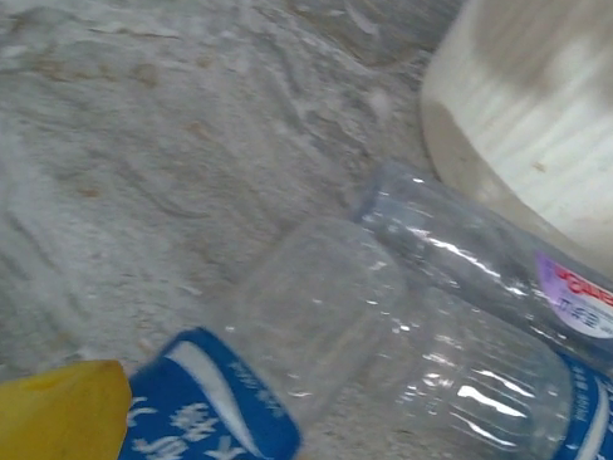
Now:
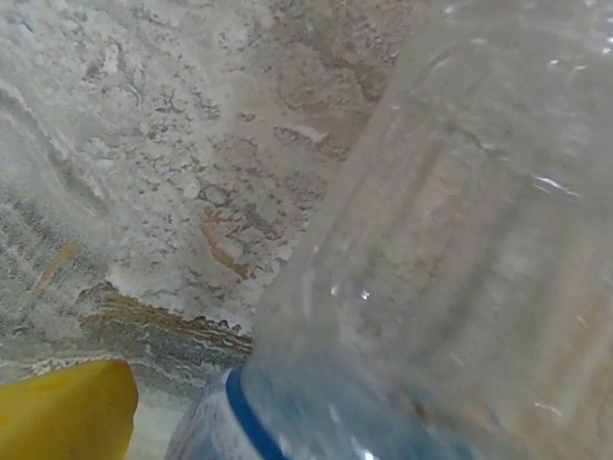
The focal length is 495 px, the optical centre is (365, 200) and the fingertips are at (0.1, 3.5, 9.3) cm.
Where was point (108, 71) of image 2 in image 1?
[103, 256]
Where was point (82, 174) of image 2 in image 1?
[80, 300]
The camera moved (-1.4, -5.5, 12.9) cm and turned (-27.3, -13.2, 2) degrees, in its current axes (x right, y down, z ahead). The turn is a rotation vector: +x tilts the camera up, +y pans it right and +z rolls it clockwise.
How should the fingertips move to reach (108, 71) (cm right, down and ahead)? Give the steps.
Same point in image 1: (103, 256)
Lens distortion: small
Corrected for the turn = (103, 256) rotated by (27.3, 13.2, -2) degrees = (224, 24)
Parallax in x = 224 - 108 = 116 px
Pixels from centre = 224 - 365 = -141 px
Depth = (focal length * move right - pixels from centre * move ahead) / parallax = (495 * (-1.4) - (-141) * 12.9) / 116 = (-693 - (-1818.9)) / 116 = 1125.9 / 116 = 9.7 cm
Right of the camera = (x - centre x) * depth / focal length = (108 - 365) * 9.7 / 495 = -5.0 cm
Down from the camera = (y - centre y) * depth / focal length = (71 - 200) * 9.7 / 495 = -2.5 cm
From the fingertips = (right, down, depth) - fingertips = (-5.0, -2.5, 9.7) - (0.1, 3.5, 9.3) = (-5.1, -6.0, 0.4) cm
Would closing now pinch that exact spot? no
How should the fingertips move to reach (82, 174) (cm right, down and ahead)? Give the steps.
Same point in image 1: (80, 300)
Lens distortion: small
Corrected for the turn = (80, 300) rotated by (27.3, 13.2, -2) degrees = (214, 67)
Parallax in x = 214 - 82 = 132 px
Pixels from centre = 214 - 365 = -151 px
Depth = (focal length * move right - pixels from centre * move ahead) / parallax = (495 * (-1.4) - (-151) * 12.9) / 132 = (-693 - (-1947.9)) / 132 = 1254.9 / 132 = 9.5 cm
Right of the camera = (x - centre x) * depth / focal length = (82 - 365) * 9.5 / 495 = -5.4 cm
Down from the camera = (y - centre y) * depth / focal length = (174 - 200) * 9.5 / 495 = -0.5 cm
From the fingertips = (right, down, depth) - fingertips = (-5.4, -0.5, 9.5) - (0.1, 3.5, 9.3) = (-5.5, -4.0, 0.2) cm
Would closing now pinch that exact spot? no
